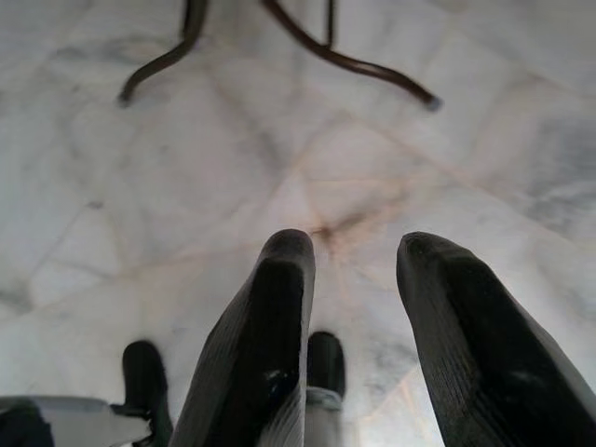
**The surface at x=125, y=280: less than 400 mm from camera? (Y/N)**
N.

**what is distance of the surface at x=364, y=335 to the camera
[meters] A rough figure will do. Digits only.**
0.64

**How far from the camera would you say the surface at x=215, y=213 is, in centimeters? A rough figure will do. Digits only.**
75

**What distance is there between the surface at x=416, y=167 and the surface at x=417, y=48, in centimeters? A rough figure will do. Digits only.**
30

